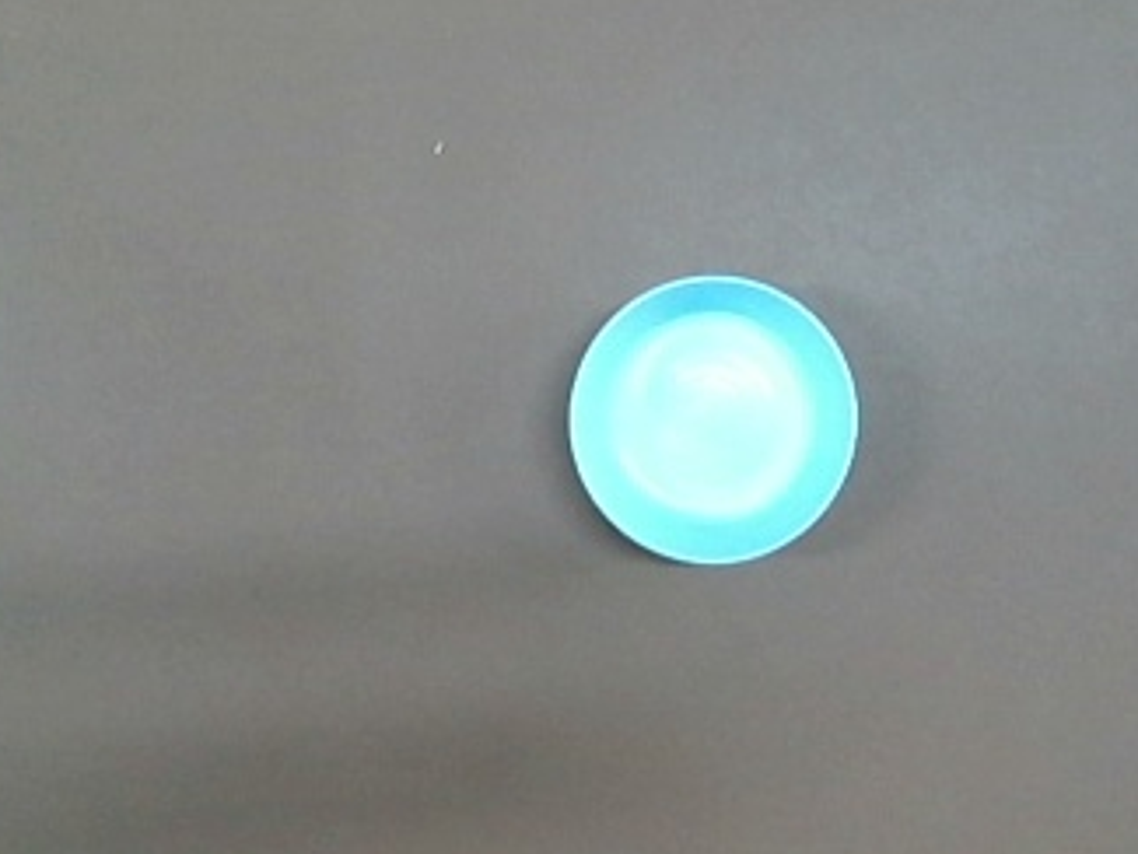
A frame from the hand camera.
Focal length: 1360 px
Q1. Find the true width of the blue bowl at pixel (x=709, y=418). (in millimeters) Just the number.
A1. 122

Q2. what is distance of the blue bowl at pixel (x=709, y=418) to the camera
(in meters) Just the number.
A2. 0.602

